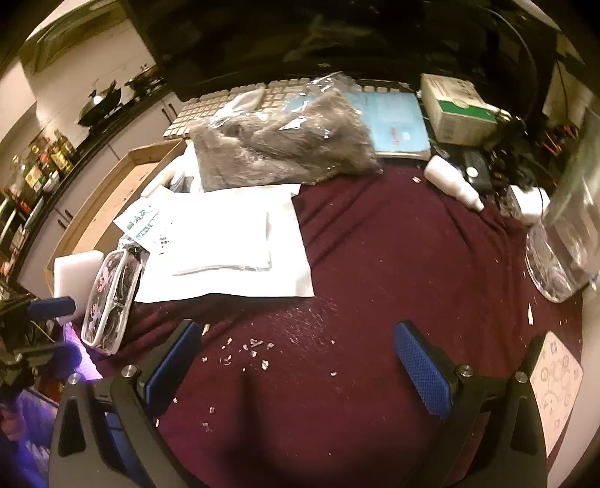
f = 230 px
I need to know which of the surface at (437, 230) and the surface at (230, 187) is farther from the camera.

It's the surface at (230, 187).

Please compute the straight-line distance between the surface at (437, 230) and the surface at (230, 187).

About 181 millimetres apart.

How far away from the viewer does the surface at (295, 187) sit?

196 millimetres.

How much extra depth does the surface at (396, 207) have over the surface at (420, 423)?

Just about 78 millimetres.

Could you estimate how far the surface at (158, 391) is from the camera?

Its depth is about 60 millimetres.

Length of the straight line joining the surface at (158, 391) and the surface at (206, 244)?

Estimated: 118 millimetres.

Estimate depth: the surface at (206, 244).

162 millimetres from the camera.

